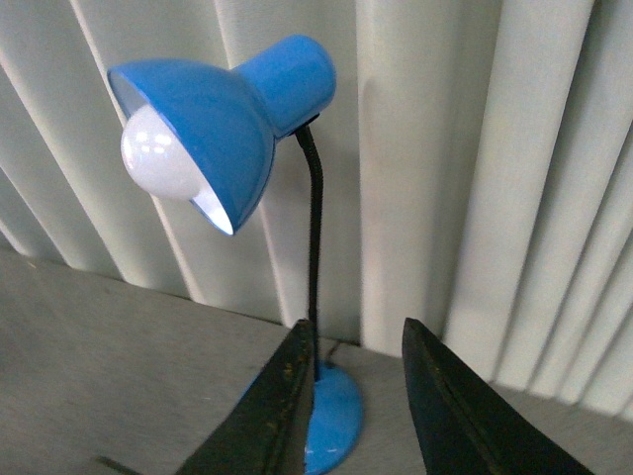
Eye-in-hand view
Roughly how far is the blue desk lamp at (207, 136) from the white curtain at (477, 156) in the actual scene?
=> approx. 23.9 centimetres
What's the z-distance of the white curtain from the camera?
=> approx. 32.7 centimetres
